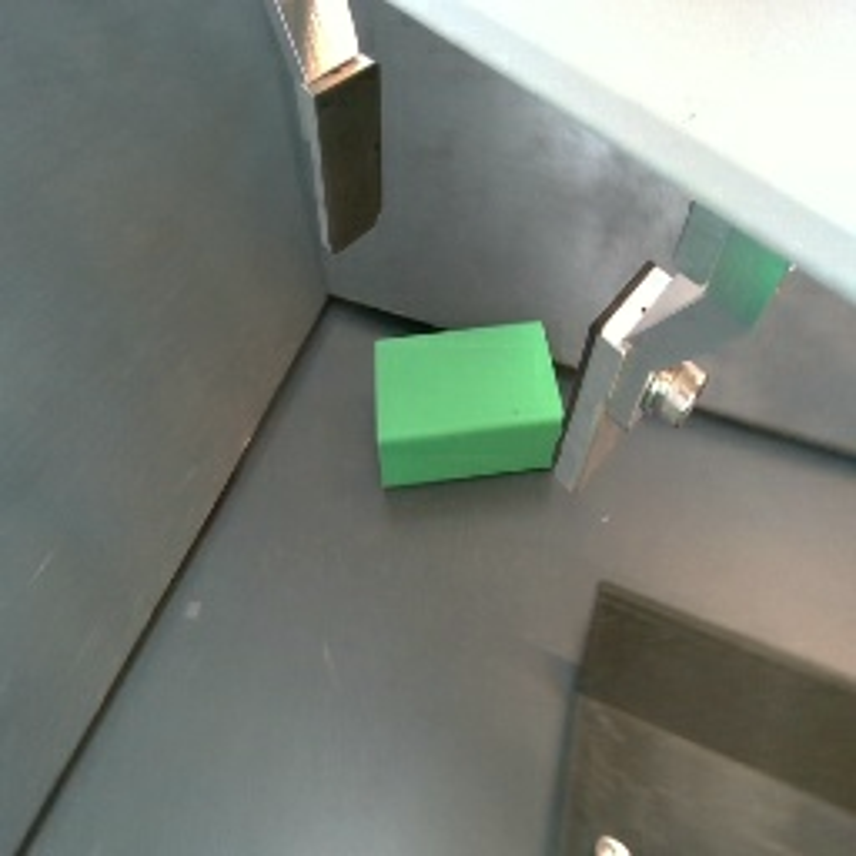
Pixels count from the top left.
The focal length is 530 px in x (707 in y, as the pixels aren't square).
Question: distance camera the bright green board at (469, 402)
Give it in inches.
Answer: 11.3

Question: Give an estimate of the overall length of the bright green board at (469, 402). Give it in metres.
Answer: 0.098

